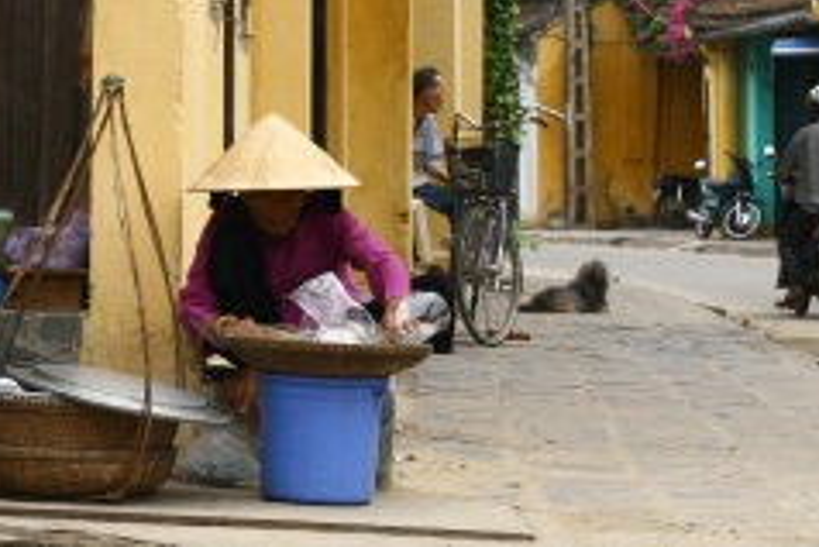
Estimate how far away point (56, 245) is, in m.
8.500
